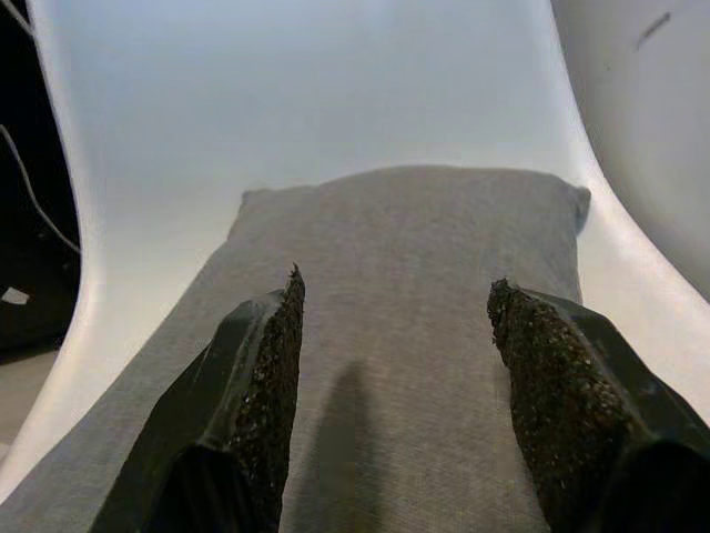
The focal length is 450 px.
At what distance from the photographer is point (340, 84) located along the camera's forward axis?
35.9cm

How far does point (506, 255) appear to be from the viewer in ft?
0.710

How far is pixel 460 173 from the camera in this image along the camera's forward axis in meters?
0.285

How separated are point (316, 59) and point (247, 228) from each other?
148mm

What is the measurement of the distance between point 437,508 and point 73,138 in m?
0.367

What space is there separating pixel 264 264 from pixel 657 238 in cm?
26.2

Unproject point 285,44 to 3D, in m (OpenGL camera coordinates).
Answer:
(-0.055, 0.166, -0.348)

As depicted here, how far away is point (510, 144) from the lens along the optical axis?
347 millimetres

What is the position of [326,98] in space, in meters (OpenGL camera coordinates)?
(-0.024, 0.131, -0.364)

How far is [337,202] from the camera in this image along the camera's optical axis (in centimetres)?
27.3

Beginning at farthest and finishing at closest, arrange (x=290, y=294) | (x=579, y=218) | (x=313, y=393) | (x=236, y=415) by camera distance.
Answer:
(x=579, y=218) → (x=313, y=393) → (x=290, y=294) → (x=236, y=415)

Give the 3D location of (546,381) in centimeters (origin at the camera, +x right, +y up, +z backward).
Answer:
(3.4, -2.2, -8.1)

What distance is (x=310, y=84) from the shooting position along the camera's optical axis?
1.183 feet

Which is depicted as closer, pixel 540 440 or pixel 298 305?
pixel 540 440

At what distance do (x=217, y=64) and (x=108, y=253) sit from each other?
0.587 feet

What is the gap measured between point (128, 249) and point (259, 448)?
0.359 metres

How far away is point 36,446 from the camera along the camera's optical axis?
288 mm

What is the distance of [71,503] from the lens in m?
0.161

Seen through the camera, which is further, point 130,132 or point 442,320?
point 130,132

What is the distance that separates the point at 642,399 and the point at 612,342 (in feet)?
0.039

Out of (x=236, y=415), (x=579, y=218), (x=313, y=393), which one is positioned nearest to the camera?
(x=236, y=415)

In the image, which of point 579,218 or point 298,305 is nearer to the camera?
point 298,305

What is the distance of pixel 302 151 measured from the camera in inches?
15.07
